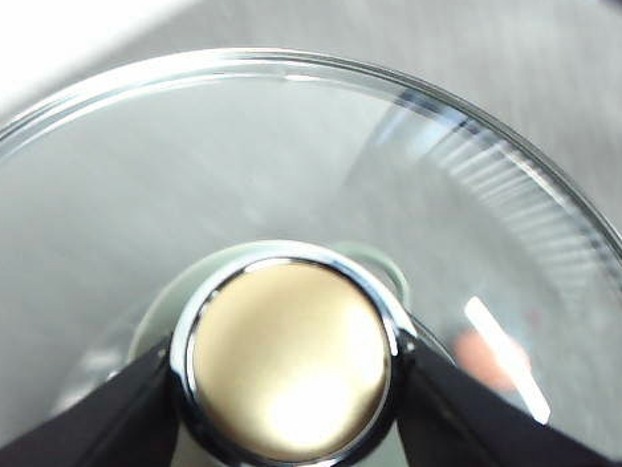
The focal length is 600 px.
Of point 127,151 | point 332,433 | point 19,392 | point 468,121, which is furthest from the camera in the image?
point 127,151

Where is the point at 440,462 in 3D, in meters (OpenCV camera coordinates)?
(0.021, 0.037, 0.098)

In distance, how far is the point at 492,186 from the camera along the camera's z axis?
24.3 cm

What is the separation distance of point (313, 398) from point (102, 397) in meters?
0.04

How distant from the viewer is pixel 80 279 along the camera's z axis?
517mm

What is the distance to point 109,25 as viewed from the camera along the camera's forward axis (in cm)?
67.2

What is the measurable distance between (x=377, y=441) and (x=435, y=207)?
512mm

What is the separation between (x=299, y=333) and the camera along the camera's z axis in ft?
0.35

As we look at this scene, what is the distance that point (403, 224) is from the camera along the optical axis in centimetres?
58.1

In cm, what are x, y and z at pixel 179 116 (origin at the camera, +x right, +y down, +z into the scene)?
(-14.0, -12.6, 63.9)

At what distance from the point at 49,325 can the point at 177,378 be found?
1.403ft

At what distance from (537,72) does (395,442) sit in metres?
0.68

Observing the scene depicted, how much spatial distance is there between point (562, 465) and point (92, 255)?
19.98 inches

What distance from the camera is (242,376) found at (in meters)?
0.10

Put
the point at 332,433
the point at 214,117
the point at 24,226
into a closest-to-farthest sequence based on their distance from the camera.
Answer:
the point at 332,433 → the point at 24,226 → the point at 214,117

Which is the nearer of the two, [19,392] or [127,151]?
[19,392]

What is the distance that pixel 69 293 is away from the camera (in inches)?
20.05

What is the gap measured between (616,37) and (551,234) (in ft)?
2.15

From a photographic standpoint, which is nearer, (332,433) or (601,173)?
(332,433)

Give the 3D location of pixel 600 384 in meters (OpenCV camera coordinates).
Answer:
(0.238, 0.124, 0.512)

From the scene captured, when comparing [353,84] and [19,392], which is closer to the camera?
[353,84]

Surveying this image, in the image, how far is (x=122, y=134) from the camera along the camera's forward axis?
61.4 cm

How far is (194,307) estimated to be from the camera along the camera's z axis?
0.11m
